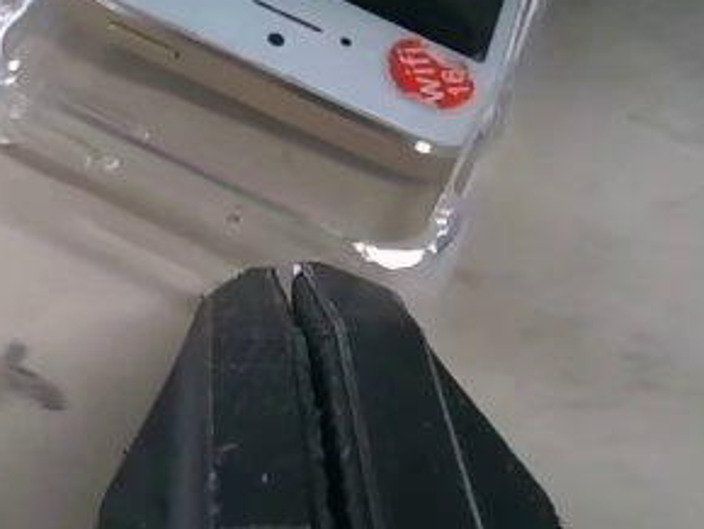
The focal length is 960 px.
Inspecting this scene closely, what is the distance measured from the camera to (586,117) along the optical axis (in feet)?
0.451

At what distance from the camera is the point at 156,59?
11.7 cm

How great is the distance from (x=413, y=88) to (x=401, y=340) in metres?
0.044

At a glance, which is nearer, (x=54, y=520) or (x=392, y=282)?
(x=54, y=520)

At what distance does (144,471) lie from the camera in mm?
72

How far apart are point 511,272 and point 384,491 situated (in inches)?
2.29

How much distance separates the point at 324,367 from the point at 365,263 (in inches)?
1.26

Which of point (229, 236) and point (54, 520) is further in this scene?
point (229, 236)

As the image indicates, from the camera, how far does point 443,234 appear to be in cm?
11.8

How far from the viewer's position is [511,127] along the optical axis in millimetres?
132

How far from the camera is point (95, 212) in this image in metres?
0.105

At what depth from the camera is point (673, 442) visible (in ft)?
0.359

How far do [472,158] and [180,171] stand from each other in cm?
3.8

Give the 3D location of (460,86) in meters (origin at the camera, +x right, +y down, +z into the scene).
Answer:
(0.013, -0.022, 0.121)

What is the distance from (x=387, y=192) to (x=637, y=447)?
0.040m

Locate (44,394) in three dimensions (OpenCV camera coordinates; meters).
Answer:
(-0.030, 0.013, 0.091)

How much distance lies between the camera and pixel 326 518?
0.063 meters

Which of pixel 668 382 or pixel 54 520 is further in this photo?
pixel 668 382

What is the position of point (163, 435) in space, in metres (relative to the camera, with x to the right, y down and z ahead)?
(-0.015, 0.014, 0.076)

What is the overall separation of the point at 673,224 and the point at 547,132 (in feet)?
0.065

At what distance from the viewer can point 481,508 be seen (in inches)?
2.56
